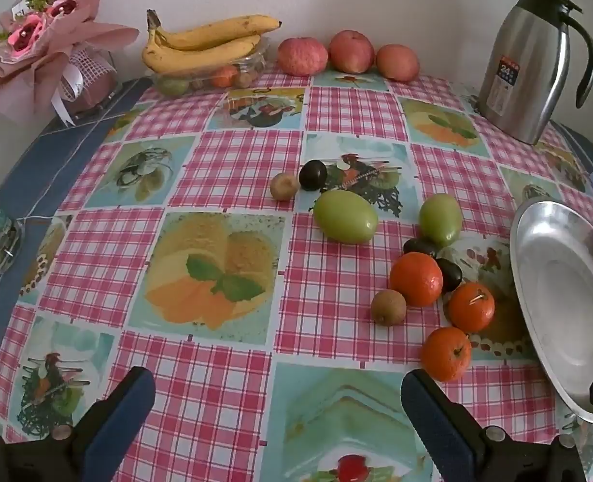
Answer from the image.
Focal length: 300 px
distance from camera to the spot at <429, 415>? The spot at <429, 415> sits about 7.6 centimeters away.
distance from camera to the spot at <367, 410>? The spot at <367, 410> sits about 16.8 centimeters away.
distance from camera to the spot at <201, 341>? The spot at <201, 341> sits about 19.7 centimeters away.
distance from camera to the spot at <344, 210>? The spot at <344, 210> sits about 22.2 centimeters away.
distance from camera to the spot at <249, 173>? The spot at <249, 173> sits about 29.7 centimeters away.
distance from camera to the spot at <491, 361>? The spot at <491, 361> sits about 18.3 centimeters away.
